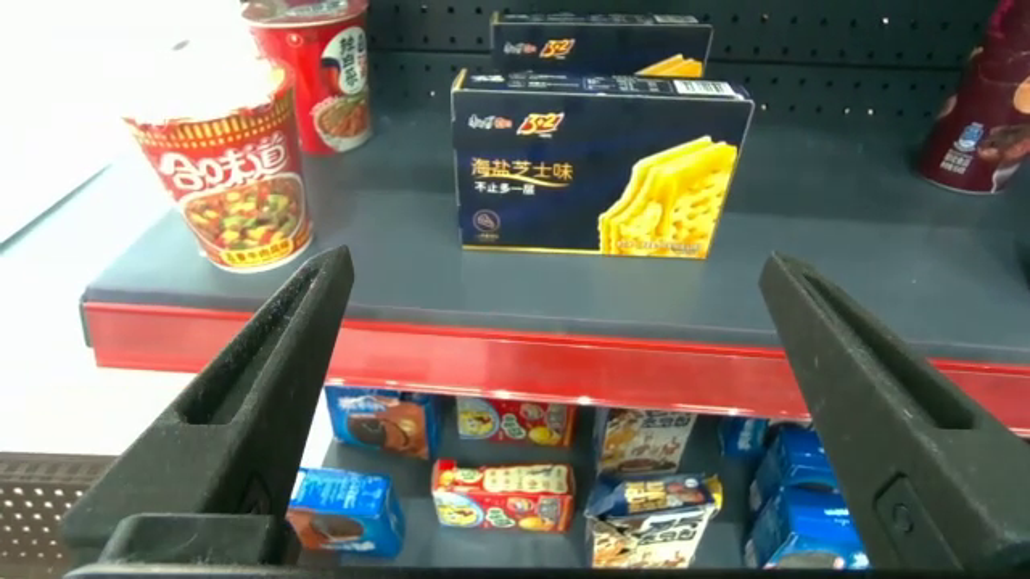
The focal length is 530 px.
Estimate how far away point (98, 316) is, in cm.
30.8
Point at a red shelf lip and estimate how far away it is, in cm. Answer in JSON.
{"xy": [599, 370], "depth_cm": 29.3}
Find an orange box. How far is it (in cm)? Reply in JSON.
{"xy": [488, 497], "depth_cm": 57.2}
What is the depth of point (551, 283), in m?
0.310
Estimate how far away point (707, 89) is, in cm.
27.9
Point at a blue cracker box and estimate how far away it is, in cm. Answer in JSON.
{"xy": [345, 515], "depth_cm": 53.6}
